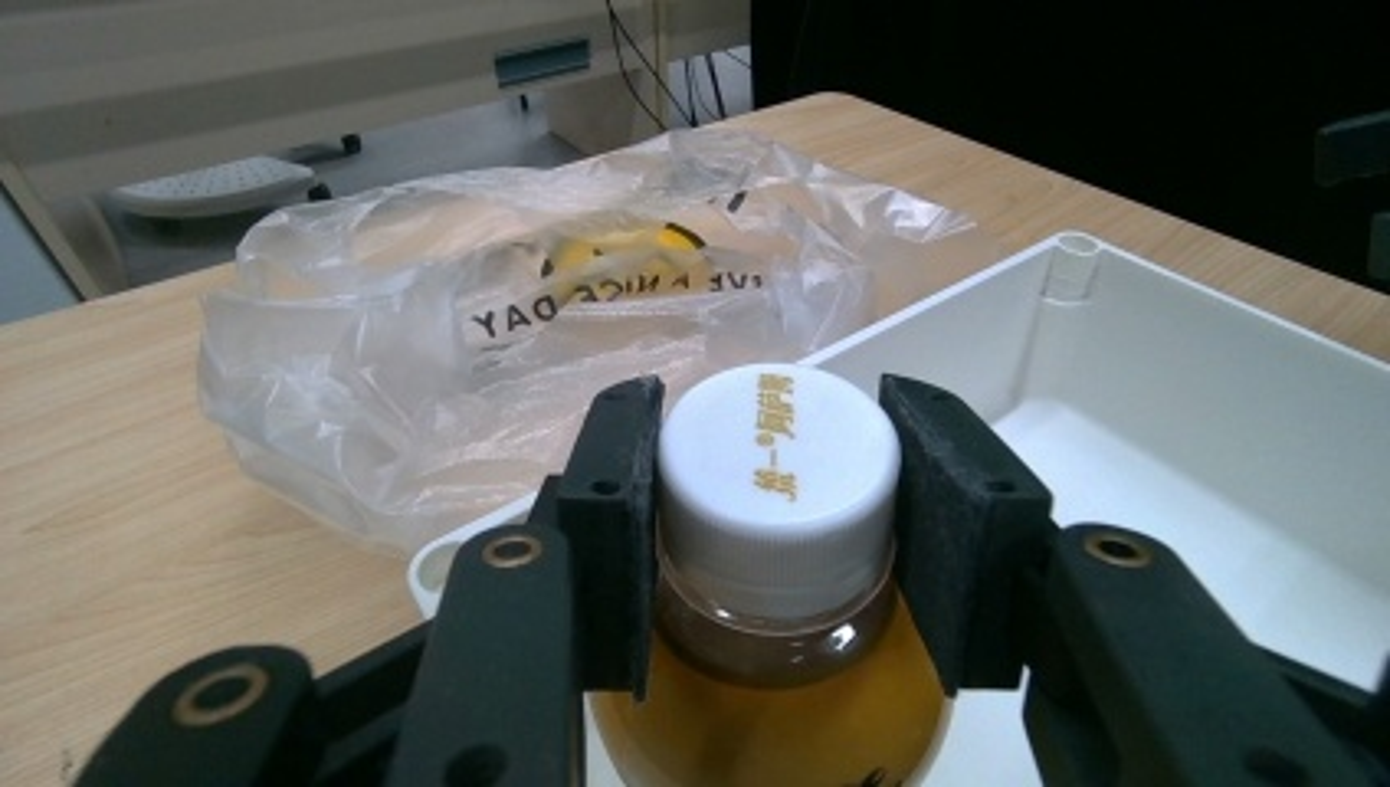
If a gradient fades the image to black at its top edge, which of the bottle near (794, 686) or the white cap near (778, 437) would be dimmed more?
the white cap

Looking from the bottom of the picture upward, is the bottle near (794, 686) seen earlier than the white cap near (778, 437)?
yes

